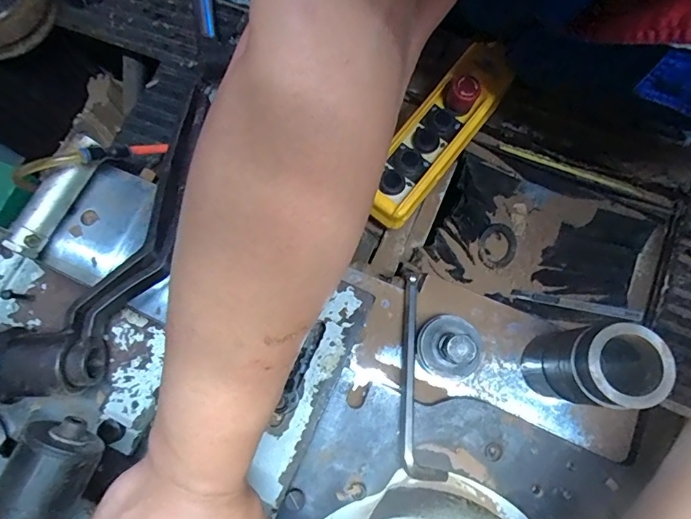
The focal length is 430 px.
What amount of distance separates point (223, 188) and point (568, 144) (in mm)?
461

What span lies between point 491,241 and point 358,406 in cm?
29.5

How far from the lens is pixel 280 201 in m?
0.167

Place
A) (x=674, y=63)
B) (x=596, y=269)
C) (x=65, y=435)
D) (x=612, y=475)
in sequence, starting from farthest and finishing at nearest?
(x=596, y=269) → (x=612, y=475) → (x=65, y=435) → (x=674, y=63)

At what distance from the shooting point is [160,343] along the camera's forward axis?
388mm

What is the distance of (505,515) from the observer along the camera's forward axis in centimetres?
37.3

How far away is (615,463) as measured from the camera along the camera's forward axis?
365mm

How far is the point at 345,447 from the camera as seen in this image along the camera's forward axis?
1.229 ft

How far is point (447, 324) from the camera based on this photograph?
38.4 centimetres

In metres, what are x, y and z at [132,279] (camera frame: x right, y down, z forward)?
(-0.184, 0.017, 0.374)

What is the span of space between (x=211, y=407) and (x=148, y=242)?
0.754 ft

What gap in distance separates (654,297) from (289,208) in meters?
0.473

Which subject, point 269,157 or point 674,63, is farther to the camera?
point 674,63

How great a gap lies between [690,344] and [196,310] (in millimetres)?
492

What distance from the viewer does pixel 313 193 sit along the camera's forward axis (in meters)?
0.165

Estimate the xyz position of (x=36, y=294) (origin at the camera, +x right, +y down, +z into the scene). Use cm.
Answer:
(-28.6, 3.2, 40.0)

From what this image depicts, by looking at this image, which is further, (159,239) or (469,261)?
(469,261)

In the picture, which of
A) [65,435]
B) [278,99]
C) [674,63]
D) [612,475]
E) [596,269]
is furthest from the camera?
[596,269]

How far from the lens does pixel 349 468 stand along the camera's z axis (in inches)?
14.52

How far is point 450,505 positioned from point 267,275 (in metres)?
0.321

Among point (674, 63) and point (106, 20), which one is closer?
point (674, 63)

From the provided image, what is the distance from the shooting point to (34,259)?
0.404m

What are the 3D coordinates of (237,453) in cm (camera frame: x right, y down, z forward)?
(-5.8, 10.4, 23.3)
